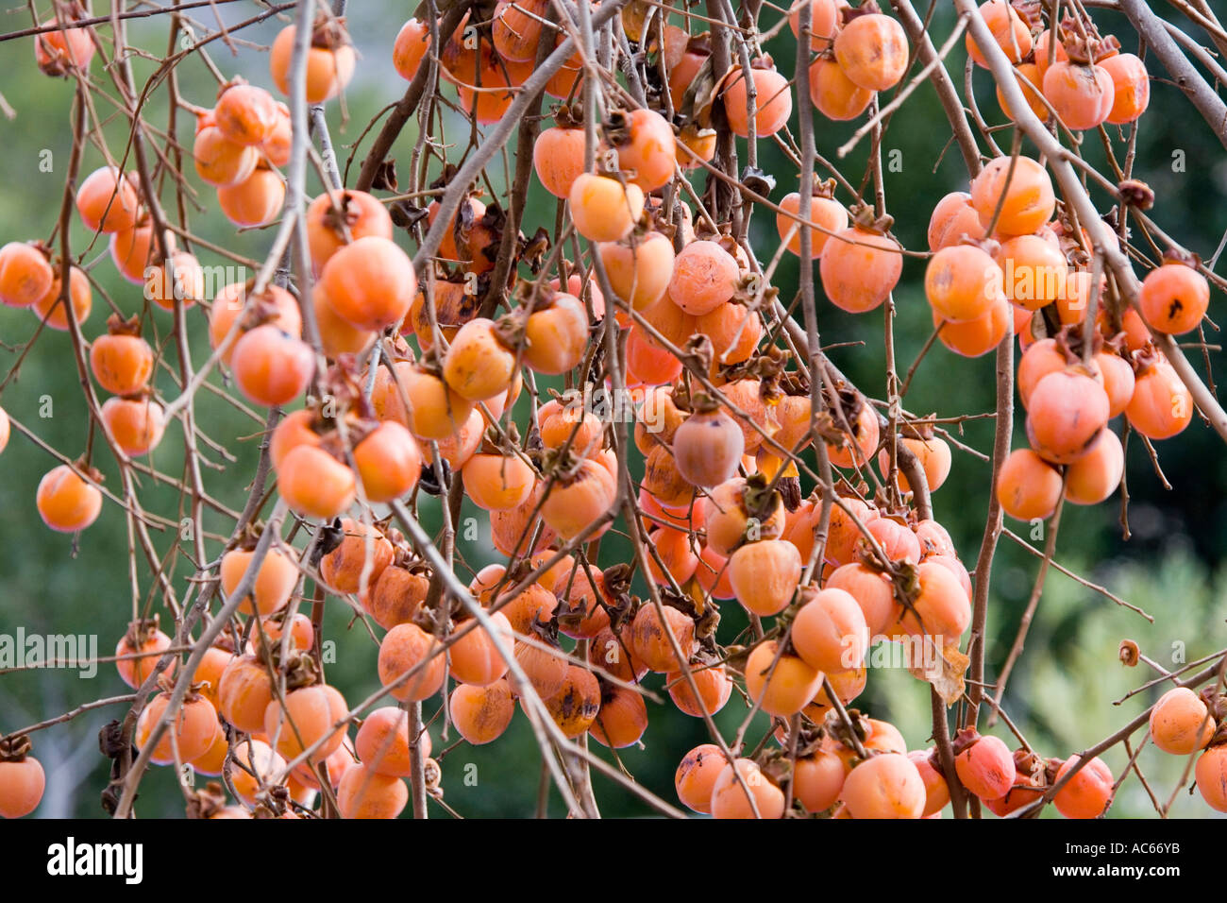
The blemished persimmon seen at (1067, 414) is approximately 6 cm in width.
